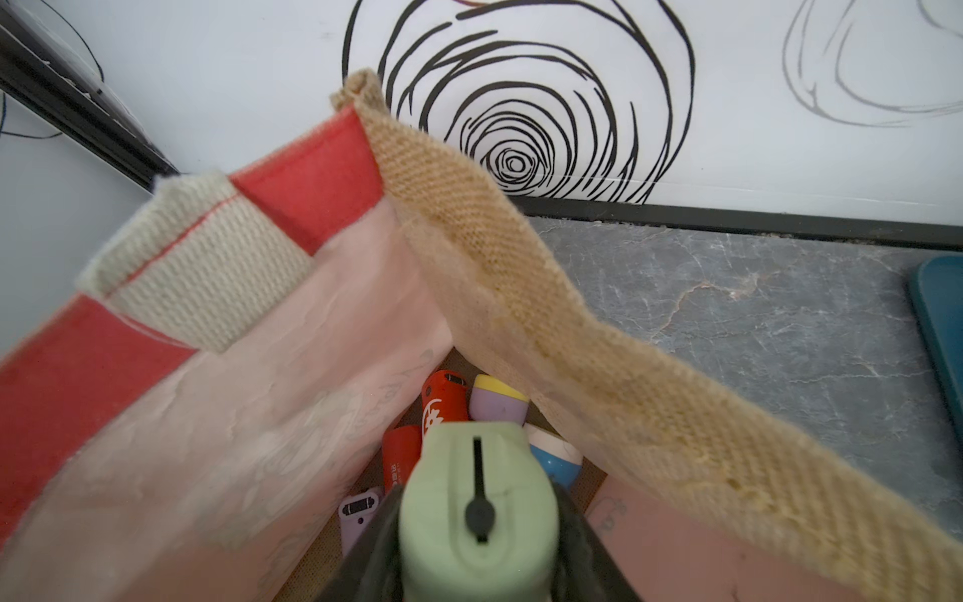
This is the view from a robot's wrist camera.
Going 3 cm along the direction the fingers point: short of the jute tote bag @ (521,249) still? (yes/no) no
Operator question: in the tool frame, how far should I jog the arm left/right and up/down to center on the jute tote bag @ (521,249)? right by 1.0 cm / up by 6.4 cm
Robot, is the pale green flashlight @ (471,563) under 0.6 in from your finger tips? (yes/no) no
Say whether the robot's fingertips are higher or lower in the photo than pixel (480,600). higher
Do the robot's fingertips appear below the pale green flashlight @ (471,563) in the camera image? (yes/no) no
